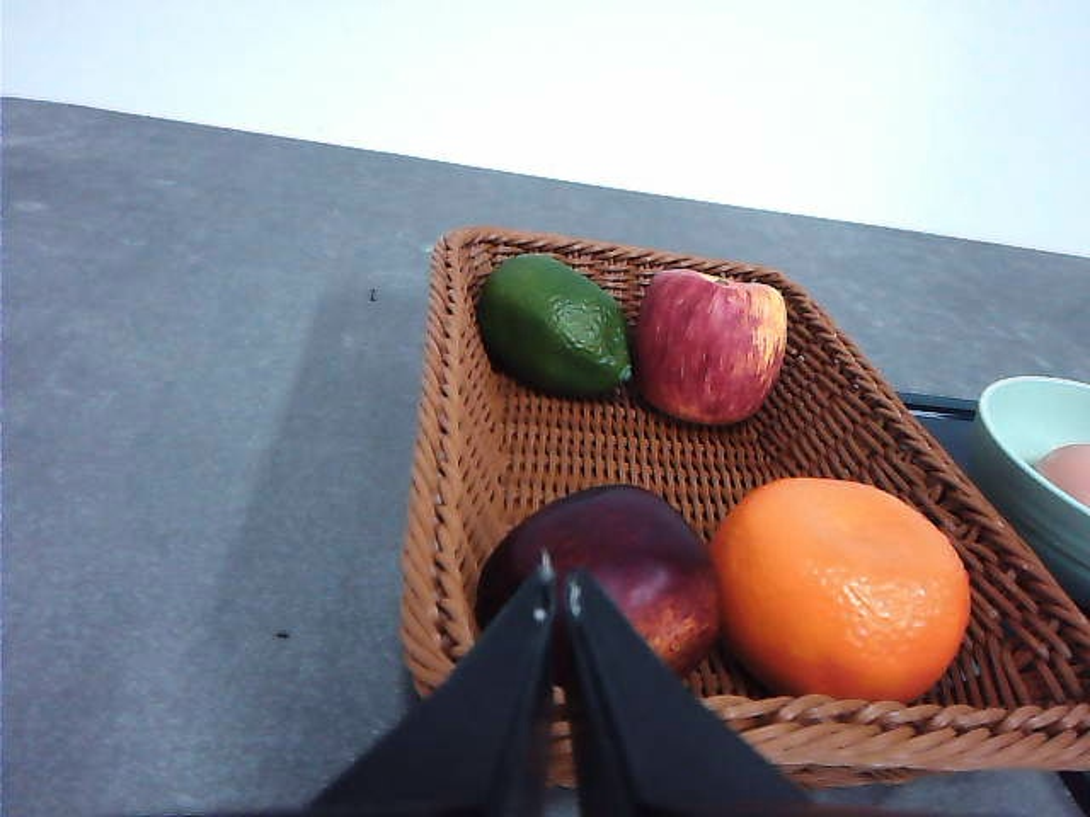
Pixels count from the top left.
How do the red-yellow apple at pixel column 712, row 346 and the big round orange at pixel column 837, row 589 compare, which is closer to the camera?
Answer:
the big round orange
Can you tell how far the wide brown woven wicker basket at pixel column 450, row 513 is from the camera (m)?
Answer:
0.214 m
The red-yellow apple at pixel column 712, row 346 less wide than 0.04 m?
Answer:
no
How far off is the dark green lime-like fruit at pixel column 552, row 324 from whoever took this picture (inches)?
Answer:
13.7 in
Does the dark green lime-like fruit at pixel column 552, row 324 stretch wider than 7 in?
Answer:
no
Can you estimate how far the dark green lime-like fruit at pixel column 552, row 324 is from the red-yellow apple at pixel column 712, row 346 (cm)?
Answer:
7.2 cm
